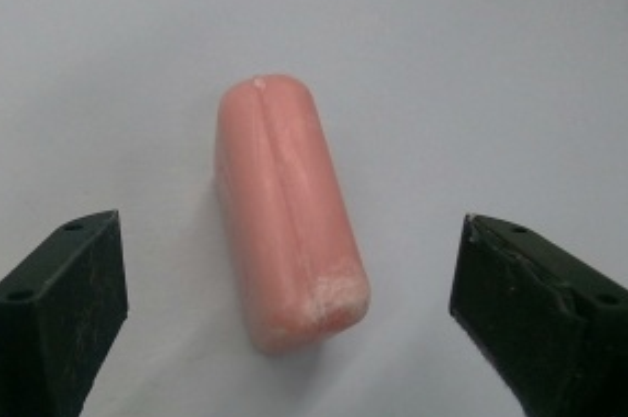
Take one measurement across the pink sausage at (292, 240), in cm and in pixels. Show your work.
Real size: about 7.7 cm
Opposite edges: (252, 80), (317, 340)
Size in pixels = sqrt((317 - 252)^2 + (340 - 80)^2) = 268 px
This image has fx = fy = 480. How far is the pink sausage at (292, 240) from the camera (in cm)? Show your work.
Depth = focal length * real size / size in pixels = 480 * 7.7 / 268 = 13.8 cm
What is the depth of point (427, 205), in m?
0.192
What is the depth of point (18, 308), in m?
0.072
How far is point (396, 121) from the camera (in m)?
0.203
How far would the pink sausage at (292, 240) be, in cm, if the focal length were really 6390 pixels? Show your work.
Depth = focal length * real size / size in pixels = 6390 * 7.7 / 268 = 183.6 cm
